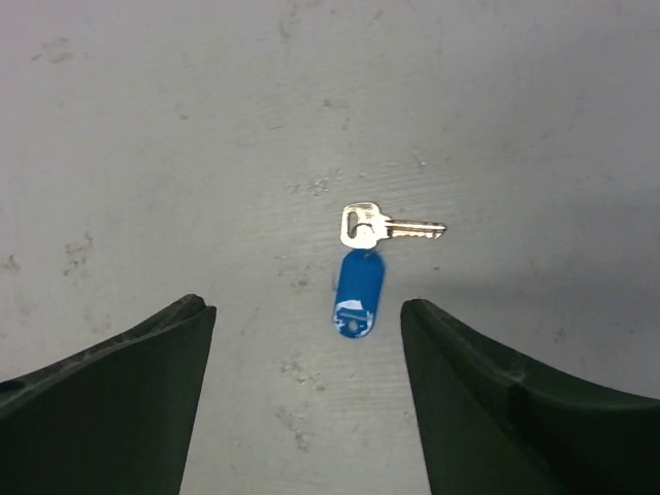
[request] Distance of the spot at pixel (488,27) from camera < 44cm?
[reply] Yes.
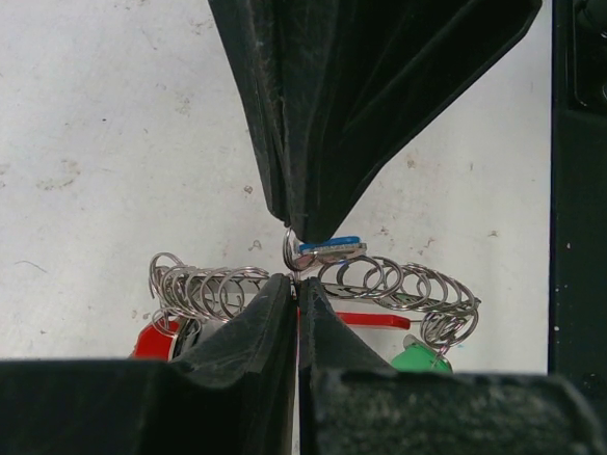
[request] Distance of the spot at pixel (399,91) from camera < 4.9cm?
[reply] No.
